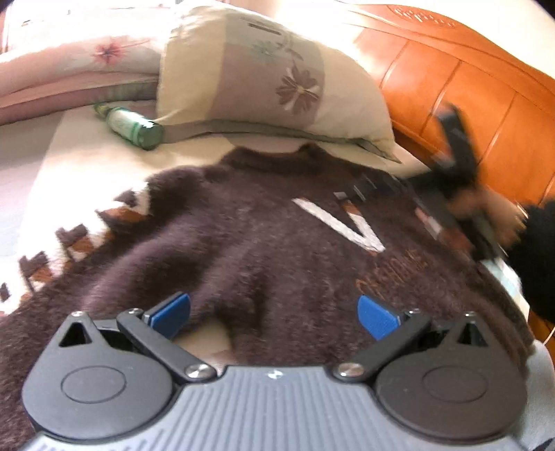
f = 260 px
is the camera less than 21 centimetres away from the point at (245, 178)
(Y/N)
N.
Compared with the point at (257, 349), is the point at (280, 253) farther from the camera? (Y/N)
Y.
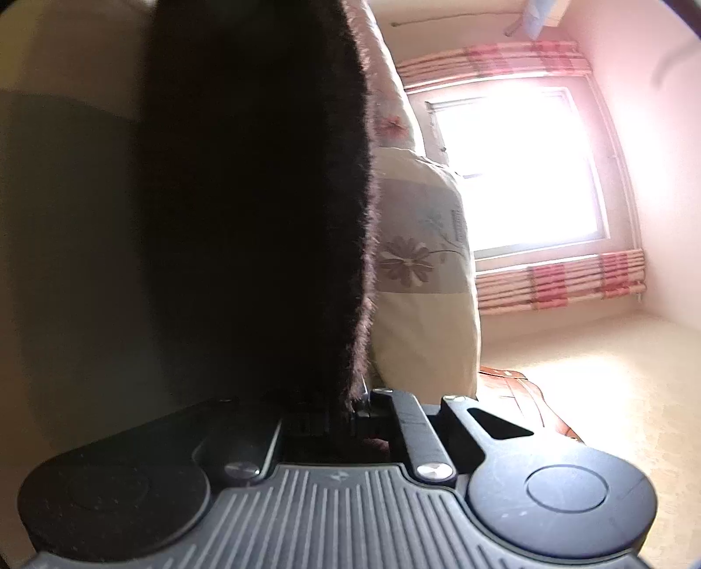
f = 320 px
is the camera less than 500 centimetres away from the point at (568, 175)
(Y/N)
Y.
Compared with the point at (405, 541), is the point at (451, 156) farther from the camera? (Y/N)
Y.
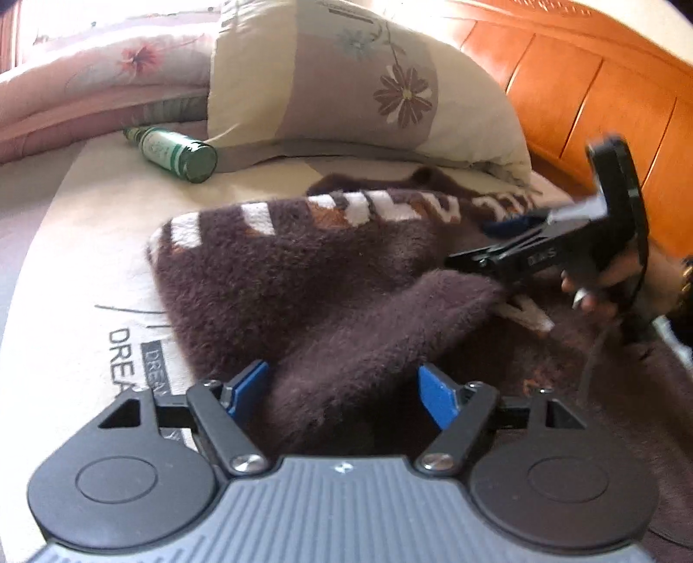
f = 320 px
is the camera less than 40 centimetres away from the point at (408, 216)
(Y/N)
Y.
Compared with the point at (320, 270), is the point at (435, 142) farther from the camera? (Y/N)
Y.
